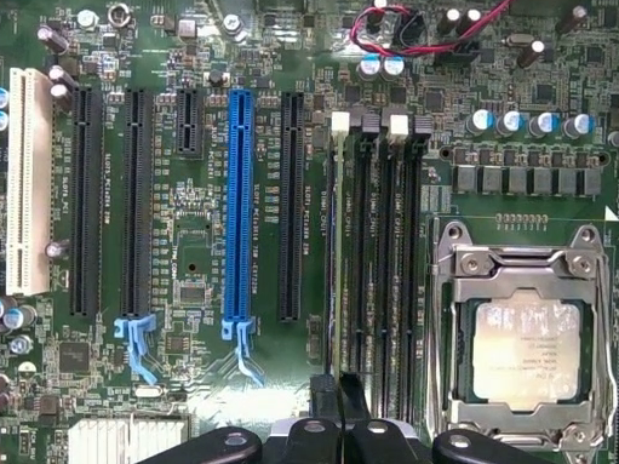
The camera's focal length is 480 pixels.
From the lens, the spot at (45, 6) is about 19.5 centimeters away.
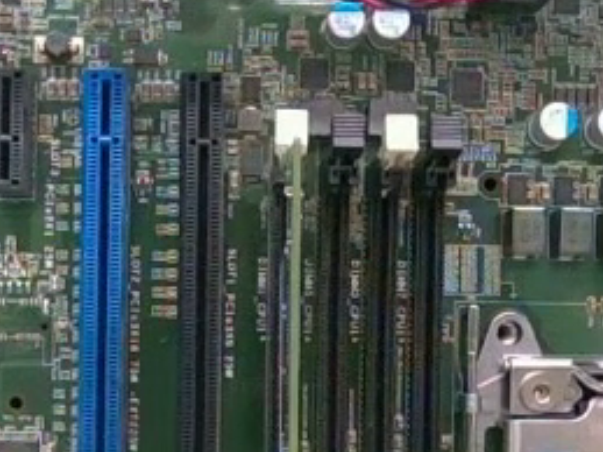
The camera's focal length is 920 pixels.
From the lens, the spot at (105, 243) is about 19.3 centimeters away.
